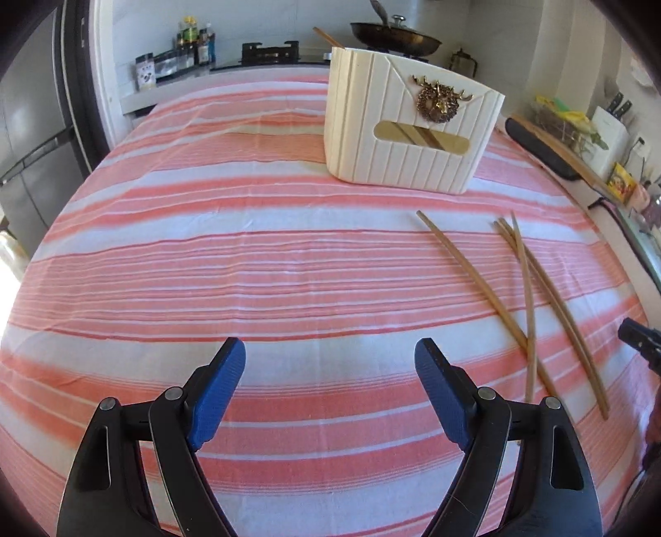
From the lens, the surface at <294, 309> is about 14.5 centimetres away.
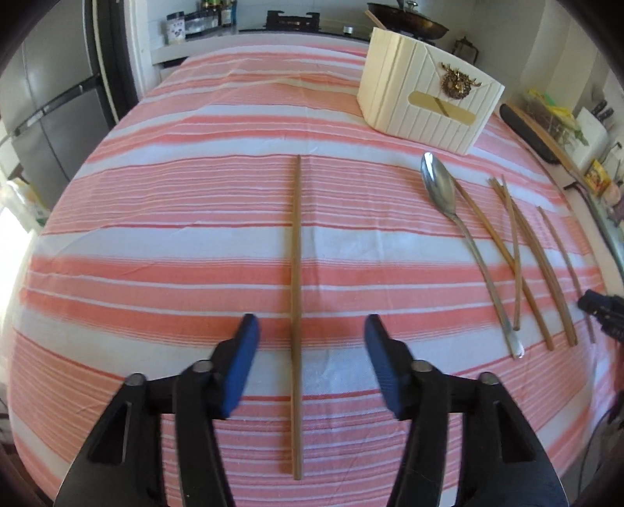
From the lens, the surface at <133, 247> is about 14.0 centimetres away.
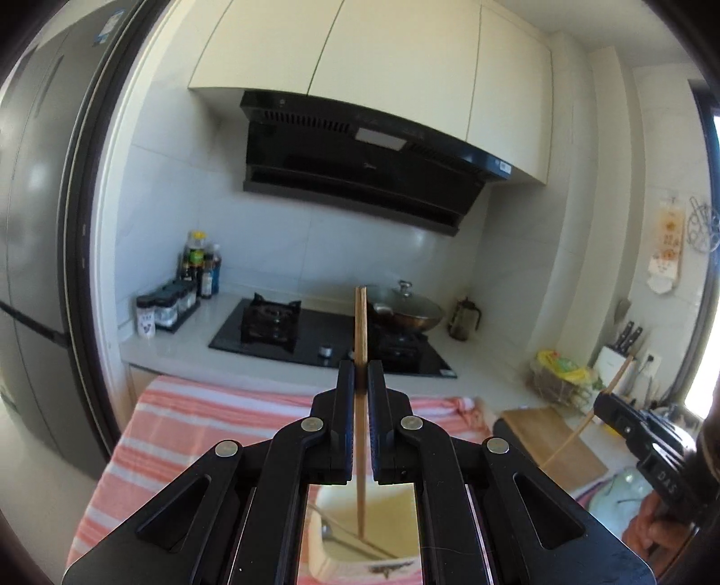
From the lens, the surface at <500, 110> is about 70.8 centimetres away.
